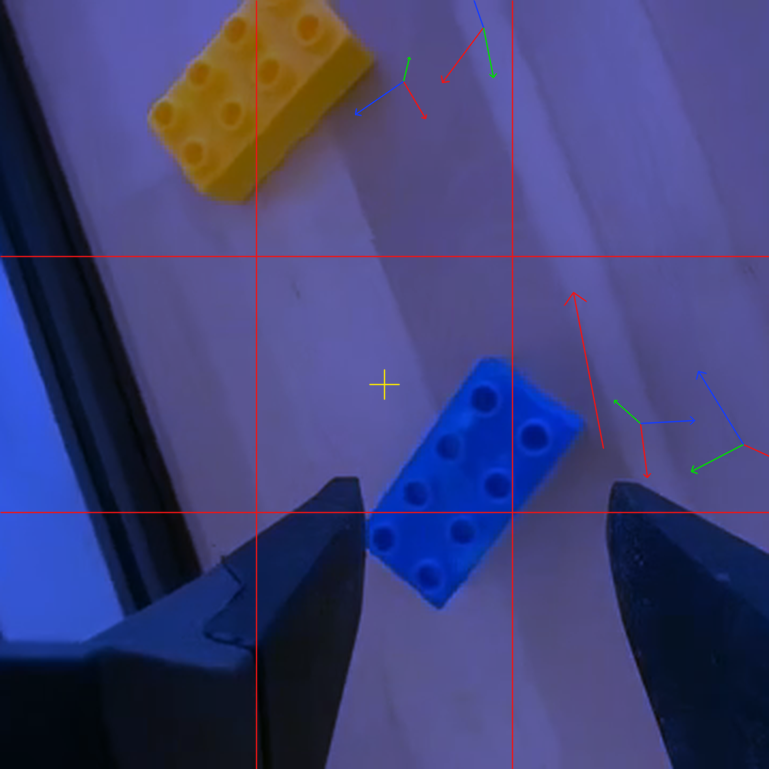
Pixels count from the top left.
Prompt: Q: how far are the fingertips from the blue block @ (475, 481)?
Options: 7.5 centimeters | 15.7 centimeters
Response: 7.5 centimeters

